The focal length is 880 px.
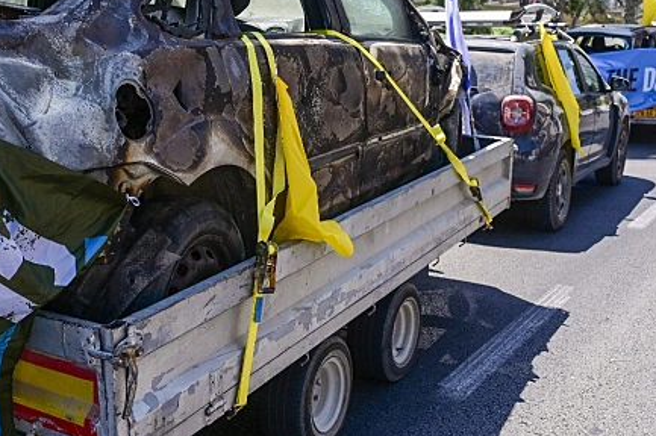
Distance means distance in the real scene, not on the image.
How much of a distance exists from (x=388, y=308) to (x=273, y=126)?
54.7 inches

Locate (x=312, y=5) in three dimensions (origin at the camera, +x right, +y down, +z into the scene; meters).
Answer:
(-0.07, -1.00, 4.12)

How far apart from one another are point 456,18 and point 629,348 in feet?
9.25

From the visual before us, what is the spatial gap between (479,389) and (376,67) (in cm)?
180

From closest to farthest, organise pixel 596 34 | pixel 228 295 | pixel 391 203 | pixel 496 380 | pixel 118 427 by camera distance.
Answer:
pixel 118 427 → pixel 228 295 → pixel 391 203 → pixel 496 380 → pixel 596 34

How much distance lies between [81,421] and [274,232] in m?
1.23

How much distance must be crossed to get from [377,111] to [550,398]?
5.75 feet

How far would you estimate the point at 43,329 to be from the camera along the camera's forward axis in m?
2.49

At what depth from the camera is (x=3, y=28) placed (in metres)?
2.49

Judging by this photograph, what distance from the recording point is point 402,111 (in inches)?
186

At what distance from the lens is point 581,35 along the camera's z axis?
48.8ft

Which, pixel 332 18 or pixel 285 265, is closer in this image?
pixel 285 265

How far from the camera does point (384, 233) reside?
4.14 meters

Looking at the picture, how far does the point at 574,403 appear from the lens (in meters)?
4.69

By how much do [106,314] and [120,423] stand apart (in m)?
0.47

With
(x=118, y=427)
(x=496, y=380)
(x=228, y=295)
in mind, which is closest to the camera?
(x=118, y=427)

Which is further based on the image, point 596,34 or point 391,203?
point 596,34

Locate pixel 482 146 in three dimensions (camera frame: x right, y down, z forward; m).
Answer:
(1.04, -0.49, 6.07)

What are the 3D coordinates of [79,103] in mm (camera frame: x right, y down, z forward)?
(-744, -342, 2573)

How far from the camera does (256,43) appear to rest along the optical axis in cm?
341

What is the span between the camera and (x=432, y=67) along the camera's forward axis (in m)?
5.10

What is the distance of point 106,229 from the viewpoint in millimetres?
2598
